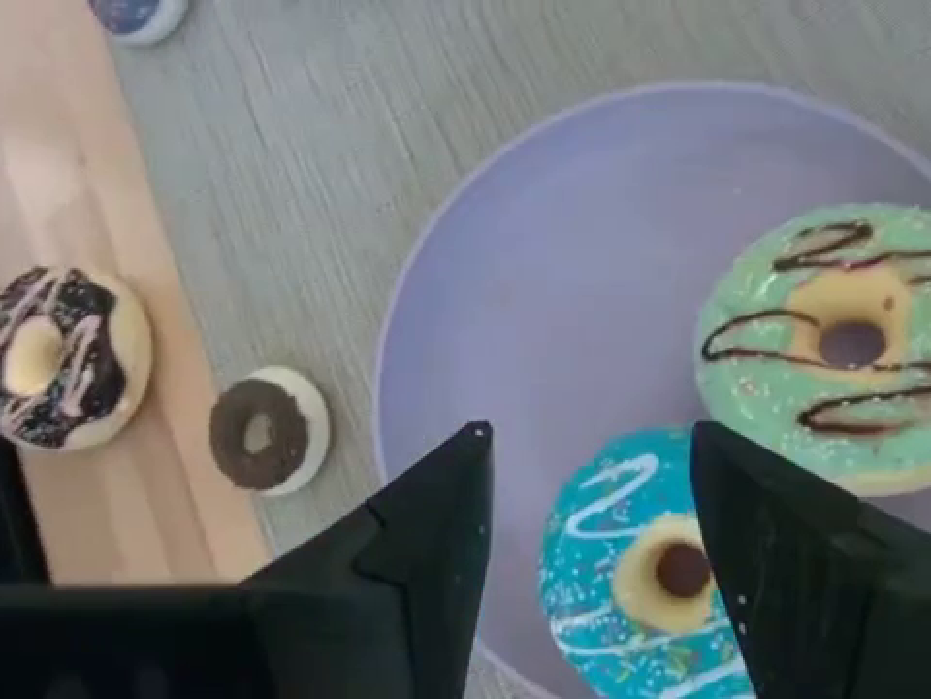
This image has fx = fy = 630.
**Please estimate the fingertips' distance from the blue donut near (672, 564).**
87 mm

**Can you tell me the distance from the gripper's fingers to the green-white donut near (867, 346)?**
104 mm

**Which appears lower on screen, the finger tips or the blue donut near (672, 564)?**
the blue donut near (672, 564)

